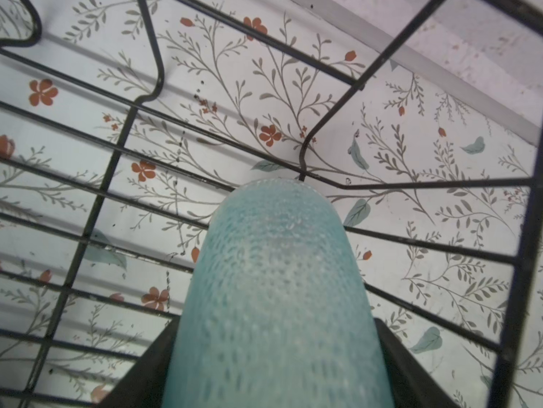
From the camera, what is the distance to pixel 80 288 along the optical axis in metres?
0.158

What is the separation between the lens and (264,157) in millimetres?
182

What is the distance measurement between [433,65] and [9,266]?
36.0 cm

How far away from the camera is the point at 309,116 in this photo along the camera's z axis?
0.615ft

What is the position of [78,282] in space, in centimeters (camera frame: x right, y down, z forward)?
(-12.1, 4.6, 15.8)

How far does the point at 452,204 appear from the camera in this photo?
21.2cm

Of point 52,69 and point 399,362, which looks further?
point 52,69

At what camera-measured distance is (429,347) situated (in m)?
0.205

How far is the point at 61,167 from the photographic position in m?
0.156

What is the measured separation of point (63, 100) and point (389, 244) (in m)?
0.253

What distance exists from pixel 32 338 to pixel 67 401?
51mm

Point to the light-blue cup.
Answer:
(271,253)

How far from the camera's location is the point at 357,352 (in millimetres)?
64

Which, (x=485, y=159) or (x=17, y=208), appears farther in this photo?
(x=485, y=159)

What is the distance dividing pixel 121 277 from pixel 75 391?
6.7cm

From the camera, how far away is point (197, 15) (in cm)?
17.3

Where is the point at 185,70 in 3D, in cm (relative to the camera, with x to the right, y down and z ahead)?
(-6.1, -8.9, 17.1)

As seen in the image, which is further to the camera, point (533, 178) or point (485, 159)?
point (485, 159)
